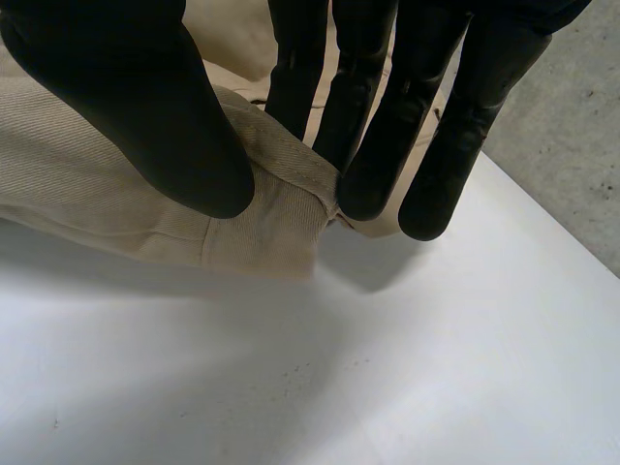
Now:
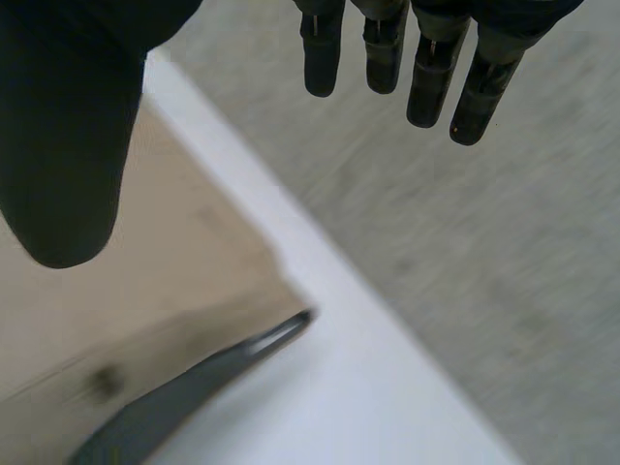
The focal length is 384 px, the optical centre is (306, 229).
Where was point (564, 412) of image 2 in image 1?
out of view
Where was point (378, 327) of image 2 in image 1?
[573, 257]
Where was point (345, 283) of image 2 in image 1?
[528, 210]
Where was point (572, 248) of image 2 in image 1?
out of view
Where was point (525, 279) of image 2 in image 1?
out of view
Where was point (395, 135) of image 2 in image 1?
[599, 31]
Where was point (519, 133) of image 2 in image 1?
out of view
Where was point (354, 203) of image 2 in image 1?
[536, 124]
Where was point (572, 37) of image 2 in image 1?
out of view
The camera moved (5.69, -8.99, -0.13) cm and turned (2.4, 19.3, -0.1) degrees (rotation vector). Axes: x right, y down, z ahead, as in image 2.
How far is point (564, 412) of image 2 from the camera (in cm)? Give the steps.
Same point in image 1: out of view, so can't triangulate
Estimated depth: about 53.9 cm
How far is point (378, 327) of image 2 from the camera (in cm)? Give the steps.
Same point in image 1: (573, 257)
Lens distortion: small
With the camera's turn undone = (573, 257) rotated by (-2.4, -19.3, 0.1) degrees = (413, 268)
Disparity in y = 268 - 327 = -59 px
Pixels from centre = 268 - 229 = 39 px
Depth = (focal length * move down - pixels from centre * move ahead) / disparity = (384 * (-8.99) - 39 * (-0.13)) / (-59) = (-3452.16 - (-5.07)) / (-59) = -3447.09 / (-59) = 58.4 cm
